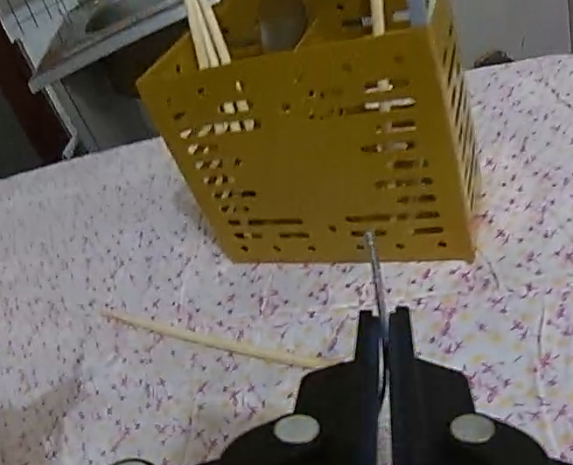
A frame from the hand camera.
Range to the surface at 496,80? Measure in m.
0.373
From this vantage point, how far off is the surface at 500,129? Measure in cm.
32.9
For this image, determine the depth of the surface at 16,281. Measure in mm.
405
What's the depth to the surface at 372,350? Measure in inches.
4.2
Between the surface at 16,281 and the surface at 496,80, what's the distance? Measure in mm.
414
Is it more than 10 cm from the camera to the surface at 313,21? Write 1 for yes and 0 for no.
1
